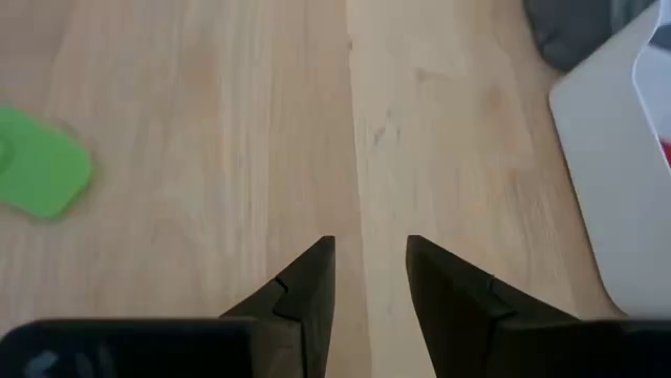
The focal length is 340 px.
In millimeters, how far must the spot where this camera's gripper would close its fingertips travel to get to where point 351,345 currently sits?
64

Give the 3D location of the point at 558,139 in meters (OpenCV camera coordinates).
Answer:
(0.167, -0.040, 0.256)

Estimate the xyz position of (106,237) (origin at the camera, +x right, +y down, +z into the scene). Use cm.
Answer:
(-9.0, 1.8, 13.1)

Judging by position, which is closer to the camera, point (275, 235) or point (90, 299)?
point (90, 299)

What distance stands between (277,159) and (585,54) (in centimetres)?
25.9

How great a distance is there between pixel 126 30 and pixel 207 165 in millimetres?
78

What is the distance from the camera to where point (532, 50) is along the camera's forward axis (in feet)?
0.931

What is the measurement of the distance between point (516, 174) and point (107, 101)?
0.773ft

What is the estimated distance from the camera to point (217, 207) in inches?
5.89

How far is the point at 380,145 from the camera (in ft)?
0.633

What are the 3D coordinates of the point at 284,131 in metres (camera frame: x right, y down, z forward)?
(-0.027, -0.031, 0.174)

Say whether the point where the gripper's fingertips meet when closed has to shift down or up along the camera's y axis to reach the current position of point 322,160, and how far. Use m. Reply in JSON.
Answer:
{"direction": "up", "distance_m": 0.035}

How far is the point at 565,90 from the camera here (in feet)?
0.820

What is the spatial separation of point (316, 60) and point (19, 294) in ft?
0.553

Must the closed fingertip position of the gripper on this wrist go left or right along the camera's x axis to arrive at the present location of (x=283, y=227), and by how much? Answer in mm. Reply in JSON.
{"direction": "left", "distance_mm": 36}

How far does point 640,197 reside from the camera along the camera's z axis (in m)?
0.200

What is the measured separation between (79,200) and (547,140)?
0.287m

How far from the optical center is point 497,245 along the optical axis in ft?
0.655

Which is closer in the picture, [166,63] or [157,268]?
[157,268]

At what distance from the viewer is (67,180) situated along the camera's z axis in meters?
0.131

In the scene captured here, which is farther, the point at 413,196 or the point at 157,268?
the point at 413,196

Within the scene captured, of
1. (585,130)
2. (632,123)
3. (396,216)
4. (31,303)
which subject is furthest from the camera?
(585,130)

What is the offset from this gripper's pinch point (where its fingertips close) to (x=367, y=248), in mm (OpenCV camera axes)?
(4, 9, 60)

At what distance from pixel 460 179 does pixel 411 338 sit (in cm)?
9.8

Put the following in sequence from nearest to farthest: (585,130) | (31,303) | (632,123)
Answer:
(31,303)
(632,123)
(585,130)

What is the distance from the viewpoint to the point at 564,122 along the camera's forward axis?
24.9 cm

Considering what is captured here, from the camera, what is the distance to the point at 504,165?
22.5 cm
